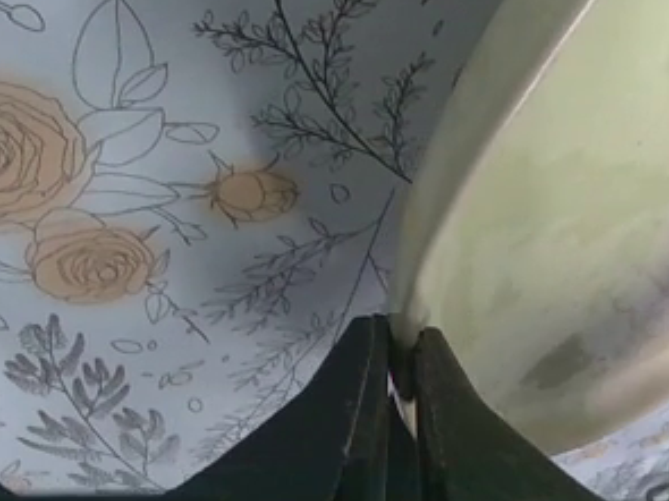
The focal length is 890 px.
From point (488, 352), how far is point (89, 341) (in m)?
0.101

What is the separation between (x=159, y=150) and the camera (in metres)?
0.182

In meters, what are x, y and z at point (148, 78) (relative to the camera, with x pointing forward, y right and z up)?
(0.167, -0.034, 0.032)

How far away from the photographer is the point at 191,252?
210 mm

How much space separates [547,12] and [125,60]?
89 millimetres

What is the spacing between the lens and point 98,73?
0.537 feet

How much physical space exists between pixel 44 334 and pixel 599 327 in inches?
5.27

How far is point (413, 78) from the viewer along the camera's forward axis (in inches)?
7.22

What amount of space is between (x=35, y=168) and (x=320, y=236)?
6.9 centimetres

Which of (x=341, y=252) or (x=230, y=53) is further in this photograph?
(x=341, y=252)

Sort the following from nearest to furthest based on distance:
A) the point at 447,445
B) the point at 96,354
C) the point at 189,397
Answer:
the point at 447,445
the point at 96,354
the point at 189,397

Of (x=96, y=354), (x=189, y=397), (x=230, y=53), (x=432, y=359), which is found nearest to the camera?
(x=432, y=359)

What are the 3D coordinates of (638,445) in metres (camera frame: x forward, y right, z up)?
(0.389, 0.136, -0.087)

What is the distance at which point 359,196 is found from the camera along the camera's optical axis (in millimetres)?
209

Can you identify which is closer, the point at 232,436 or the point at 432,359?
the point at 232,436

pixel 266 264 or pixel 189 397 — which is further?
pixel 189 397

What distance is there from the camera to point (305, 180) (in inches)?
7.87

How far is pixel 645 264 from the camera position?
0.647ft

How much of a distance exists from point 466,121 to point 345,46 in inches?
2.65

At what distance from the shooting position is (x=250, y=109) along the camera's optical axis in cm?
18.0

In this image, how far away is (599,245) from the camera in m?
0.179

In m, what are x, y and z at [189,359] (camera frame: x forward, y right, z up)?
(0.244, -0.039, -0.029)

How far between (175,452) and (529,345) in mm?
132
